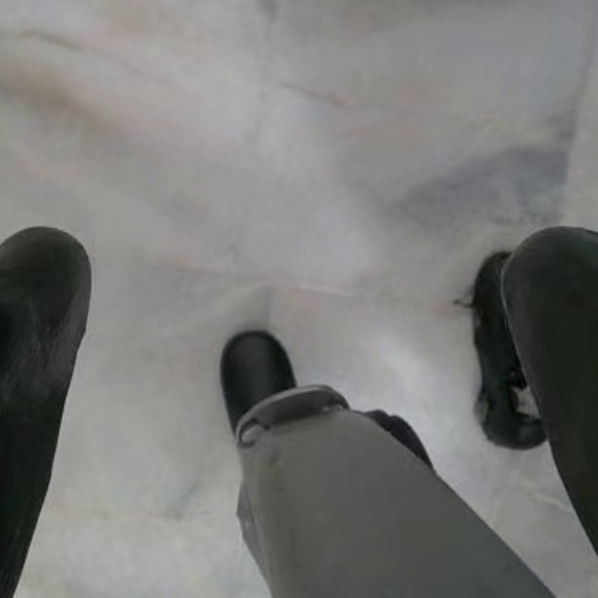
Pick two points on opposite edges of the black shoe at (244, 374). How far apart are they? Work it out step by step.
Actual span: about 6.5 cm
Edge pixels: (223, 390), (282, 349)
Span in pixels = sqrt((282 - 223)^2 + (390 - 349)^2) = 72 px
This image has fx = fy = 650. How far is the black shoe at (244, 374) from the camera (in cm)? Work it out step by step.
Depth = focal length * actual span / span in pixels = 650 * 6.5 / 72 = 58.7 cm
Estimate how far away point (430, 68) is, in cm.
60.8
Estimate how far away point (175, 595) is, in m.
0.61
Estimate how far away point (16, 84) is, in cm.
57.5
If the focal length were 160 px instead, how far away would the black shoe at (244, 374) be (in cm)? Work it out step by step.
Depth = focal length * actual span / span in pixels = 160 * 6.5 / 72 = 14.4 cm
